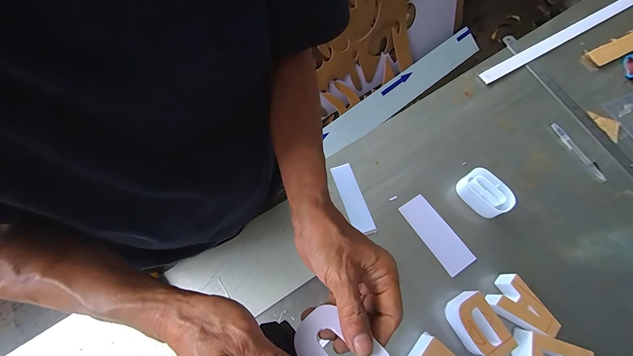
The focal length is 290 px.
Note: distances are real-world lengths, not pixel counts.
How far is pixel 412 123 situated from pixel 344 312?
45.0cm

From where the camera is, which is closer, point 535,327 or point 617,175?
point 535,327

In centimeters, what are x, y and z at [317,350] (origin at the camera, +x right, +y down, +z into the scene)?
(0.1, 14.4, 24.0)

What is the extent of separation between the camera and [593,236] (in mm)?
497

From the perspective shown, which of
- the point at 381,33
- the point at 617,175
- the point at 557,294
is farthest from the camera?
the point at 381,33

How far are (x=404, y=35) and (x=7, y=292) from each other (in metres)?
1.590

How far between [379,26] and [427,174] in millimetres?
1023

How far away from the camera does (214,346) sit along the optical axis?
0.202 metres

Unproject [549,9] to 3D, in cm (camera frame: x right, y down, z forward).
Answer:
(134.0, -96.9, 165.9)

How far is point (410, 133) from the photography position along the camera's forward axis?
0.580 m

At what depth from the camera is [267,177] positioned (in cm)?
39.3

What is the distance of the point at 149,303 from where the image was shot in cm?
23.0

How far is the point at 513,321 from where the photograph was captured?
0.440m

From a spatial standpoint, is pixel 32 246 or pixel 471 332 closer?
pixel 32 246

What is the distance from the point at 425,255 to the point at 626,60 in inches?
26.03

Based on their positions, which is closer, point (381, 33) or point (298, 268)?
point (298, 268)

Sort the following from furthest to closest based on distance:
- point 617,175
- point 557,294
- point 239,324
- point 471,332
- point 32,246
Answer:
point 617,175
point 557,294
point 471,332
point 32,246
point 239,324

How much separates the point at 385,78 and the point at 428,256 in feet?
3.954

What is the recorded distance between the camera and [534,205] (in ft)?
1.684

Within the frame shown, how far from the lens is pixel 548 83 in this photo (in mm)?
631

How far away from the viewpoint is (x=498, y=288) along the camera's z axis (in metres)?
0.467

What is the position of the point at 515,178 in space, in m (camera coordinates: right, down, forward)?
(0.370, 0.000, 0.536)

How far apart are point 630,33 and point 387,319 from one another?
0.925m
